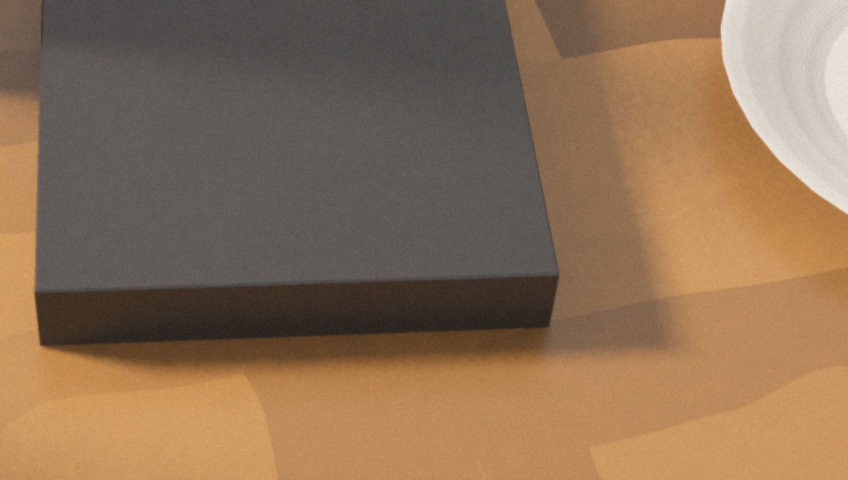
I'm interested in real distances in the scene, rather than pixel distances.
The distance separating the point at x=724, y=259 and the point at x=550, y=269 is roughly 0.092m.
The depth of the point at x=402, y=258 is 0.748m.
Seen from the camera, the point at x=15, y=116 lies at a depth of 0.826m.
As far as I can tell, the point at x=325, y=182 is 0.770m from the camera.
